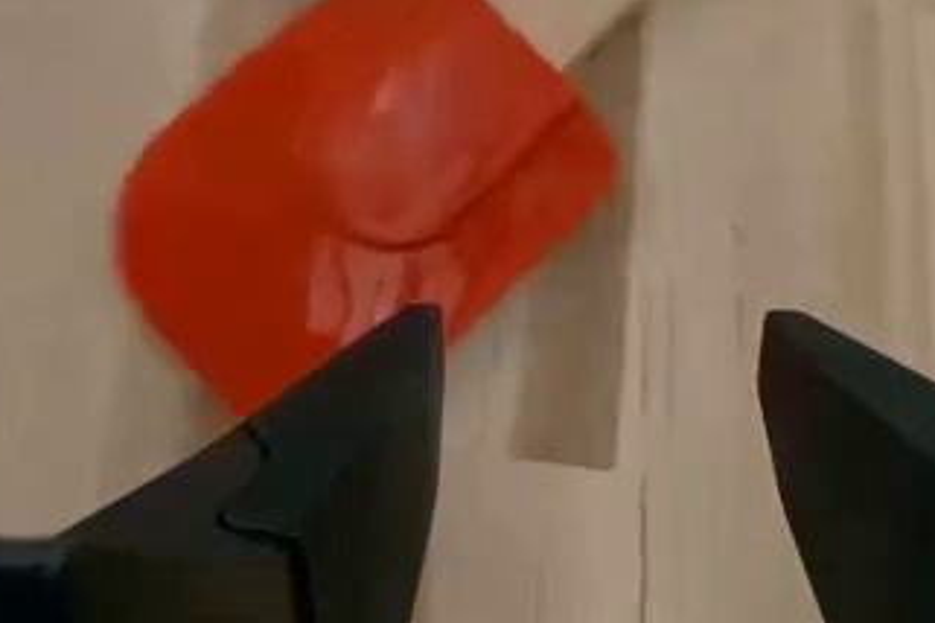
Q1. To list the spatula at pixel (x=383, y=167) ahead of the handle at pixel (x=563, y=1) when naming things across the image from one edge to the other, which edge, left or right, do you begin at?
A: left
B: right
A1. A

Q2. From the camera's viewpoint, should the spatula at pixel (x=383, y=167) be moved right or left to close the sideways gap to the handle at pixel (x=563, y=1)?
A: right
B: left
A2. A

